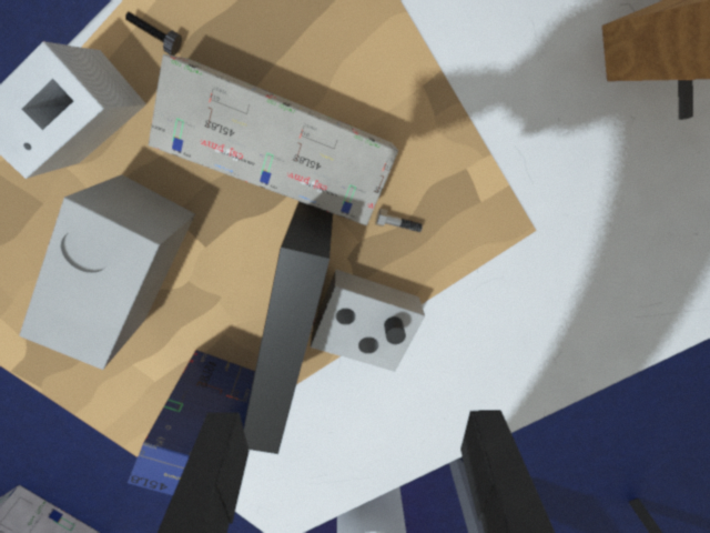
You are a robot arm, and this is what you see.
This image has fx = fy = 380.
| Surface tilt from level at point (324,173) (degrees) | 0 deg |
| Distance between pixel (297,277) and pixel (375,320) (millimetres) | 111 millimeters |
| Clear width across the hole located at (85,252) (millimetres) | 30 millimeters |
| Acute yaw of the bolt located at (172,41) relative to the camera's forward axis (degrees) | 56 deg |
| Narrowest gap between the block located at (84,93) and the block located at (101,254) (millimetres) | 23 millimeters |
